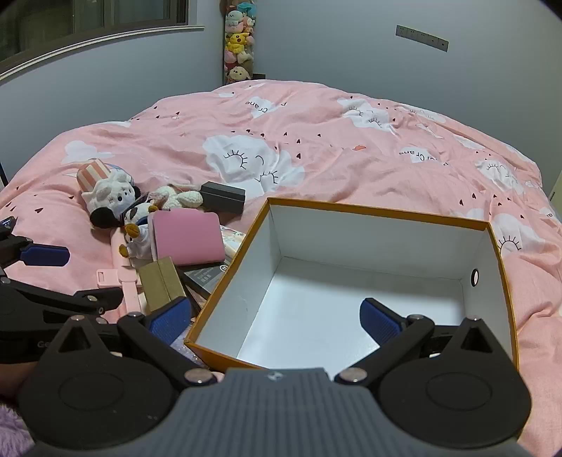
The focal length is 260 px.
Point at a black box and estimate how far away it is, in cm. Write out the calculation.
Location: (219, 197)
Endpoints: (201, 194), (244, 203)
Span in the image = √((244 − 201)² + (203 − 194)²) = 44 px
Real span ≈ 7.1 cm
Depth = focal length × real span / span in the image = 260 × 7.1 / 44 = 42.0 cm
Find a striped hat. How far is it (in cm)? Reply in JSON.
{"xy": [96, 170], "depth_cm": 32.4}
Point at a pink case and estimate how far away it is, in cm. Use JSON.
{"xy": [188, 235], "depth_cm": 33.2}
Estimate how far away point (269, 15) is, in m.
1.670
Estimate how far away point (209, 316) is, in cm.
24.7
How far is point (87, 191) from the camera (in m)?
0.325
